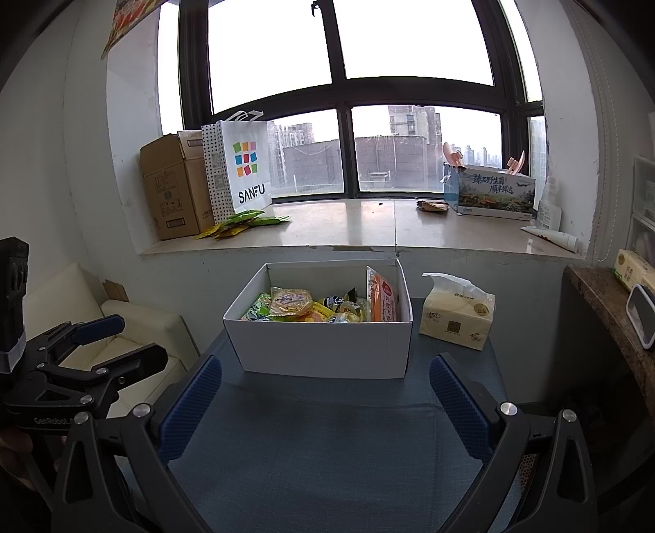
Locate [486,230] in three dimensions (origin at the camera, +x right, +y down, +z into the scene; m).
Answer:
(0.451, -0.147, 0.580)

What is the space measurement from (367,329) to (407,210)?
596mm

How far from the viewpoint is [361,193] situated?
3.398ft

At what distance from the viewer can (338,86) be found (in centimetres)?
79.9

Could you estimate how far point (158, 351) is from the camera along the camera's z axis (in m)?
0.132

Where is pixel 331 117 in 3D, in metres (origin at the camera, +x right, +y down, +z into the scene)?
(0.036, -0.703, 0.900)

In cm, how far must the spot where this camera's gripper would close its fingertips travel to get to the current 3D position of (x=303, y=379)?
30.4

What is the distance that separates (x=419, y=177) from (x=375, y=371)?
0.877m

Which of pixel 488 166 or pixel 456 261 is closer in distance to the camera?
pixel 456 261

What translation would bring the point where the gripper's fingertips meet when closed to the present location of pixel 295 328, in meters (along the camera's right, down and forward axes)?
(-0.040, 0.027, 0.225)

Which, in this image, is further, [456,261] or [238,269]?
[238,269]

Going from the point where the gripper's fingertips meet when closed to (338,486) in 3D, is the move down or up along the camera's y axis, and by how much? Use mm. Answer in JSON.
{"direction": "down", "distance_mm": 215}

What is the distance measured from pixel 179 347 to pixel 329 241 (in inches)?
28.51

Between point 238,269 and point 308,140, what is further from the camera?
point 308,140

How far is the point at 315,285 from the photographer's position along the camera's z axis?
1.799ft

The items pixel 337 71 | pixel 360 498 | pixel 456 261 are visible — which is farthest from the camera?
pixel 337 71

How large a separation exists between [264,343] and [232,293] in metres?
0.384

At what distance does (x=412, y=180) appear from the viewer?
37.74 inches

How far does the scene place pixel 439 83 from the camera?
2.225ft

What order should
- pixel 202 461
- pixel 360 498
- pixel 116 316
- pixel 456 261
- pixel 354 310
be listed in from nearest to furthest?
pixel 116 316, pixel 360 498, pixel 202 461, pixel 354 310, pixel 456 261

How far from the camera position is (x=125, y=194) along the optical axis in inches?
26.71

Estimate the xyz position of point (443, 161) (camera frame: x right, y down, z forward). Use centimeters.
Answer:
(50.3, -50.8, 87.5)

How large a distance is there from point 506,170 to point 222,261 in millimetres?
986

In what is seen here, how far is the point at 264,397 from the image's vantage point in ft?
1.234

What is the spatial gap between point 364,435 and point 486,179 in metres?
0.786

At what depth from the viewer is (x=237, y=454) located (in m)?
0.282

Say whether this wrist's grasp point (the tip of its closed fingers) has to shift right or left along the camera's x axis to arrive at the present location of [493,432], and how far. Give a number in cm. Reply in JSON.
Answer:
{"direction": "right", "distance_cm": 5.2}
